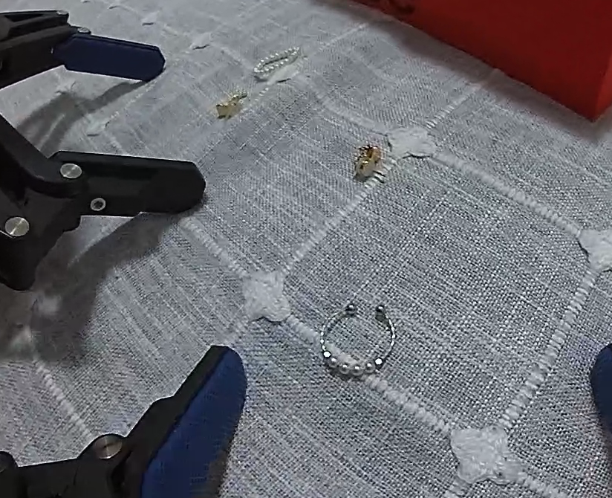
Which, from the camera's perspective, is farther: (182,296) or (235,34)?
(235,34)

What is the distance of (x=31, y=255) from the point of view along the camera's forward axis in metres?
0.104

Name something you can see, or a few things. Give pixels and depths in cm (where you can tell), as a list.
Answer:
- red box [515, 4]: 13.7 cm
- beaded silver ring [357, 343]
- bedspread [567, 294]: 10.8 cm

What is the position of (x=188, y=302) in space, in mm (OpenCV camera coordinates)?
(-36, 16, 134)

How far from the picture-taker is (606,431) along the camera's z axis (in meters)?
0.086

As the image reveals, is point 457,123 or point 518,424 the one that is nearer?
point 518,424

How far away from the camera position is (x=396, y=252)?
12.8cm

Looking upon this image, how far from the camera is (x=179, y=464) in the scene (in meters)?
0.081

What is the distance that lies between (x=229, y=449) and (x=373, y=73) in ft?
0.487

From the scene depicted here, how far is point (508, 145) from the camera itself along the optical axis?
0.141 m

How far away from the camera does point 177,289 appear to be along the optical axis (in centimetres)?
13.8

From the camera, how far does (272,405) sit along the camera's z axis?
0.366 ft

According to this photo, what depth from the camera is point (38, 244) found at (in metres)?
0.105

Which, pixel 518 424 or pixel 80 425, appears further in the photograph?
pixel 80 425

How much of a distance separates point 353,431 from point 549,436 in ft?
0.153

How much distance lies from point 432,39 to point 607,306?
14.2 centimetres

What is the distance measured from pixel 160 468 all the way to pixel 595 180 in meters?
0.144

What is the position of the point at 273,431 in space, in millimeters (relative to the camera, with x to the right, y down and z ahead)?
(-10, 45, 108)
